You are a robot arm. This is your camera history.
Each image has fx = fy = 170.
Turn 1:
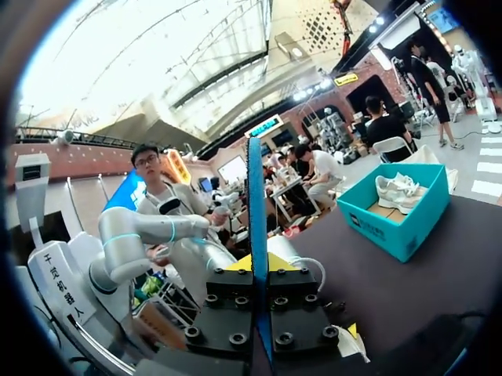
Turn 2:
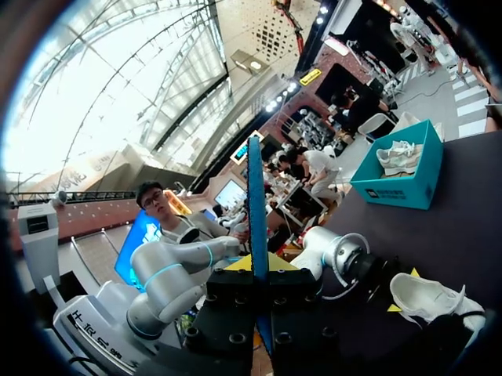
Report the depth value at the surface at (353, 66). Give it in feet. It's about 11.6 ft away.
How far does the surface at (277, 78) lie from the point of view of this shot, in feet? Estimated at 19.1 ft.
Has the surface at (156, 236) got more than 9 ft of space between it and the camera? No
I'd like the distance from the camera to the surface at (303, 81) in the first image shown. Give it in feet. Maybe 19.1 ft.
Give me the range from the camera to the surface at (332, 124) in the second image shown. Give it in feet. Depth: 16.3 ft.
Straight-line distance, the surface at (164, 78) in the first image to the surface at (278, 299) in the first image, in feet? Roughly 20.0 ft in a straight line.
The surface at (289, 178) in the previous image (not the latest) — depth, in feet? Estimated at 8.9 ft.
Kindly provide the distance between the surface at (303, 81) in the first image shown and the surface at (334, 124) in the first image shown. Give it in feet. Approximately 11.1 ft.
